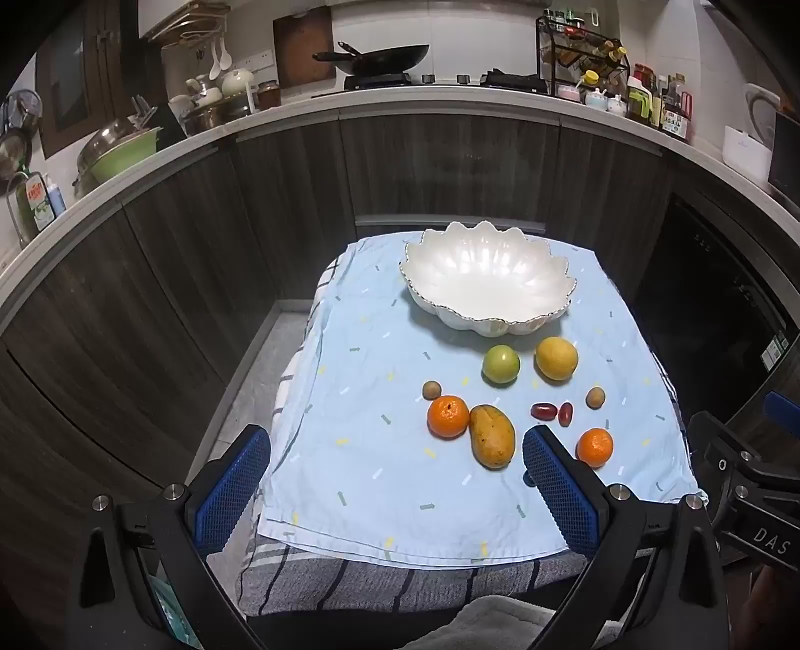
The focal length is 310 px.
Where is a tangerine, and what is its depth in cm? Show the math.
Location: (448, 414)
Edge pixels: (448, 395), (448, 438)
Apparent size = 438 − 395 = 43 px
Physical size ≈ 4.7 cm
Depth = focal length × physical size / apparent size = 310 × 4.7 / 43 = 33.9 cm
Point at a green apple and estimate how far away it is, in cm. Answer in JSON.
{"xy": [501, 362], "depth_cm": 36.2}
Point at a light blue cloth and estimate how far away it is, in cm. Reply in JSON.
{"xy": [359, 472], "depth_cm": 31.3}
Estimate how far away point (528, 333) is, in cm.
41.0
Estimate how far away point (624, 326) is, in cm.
42.4
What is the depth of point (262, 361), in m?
1.079
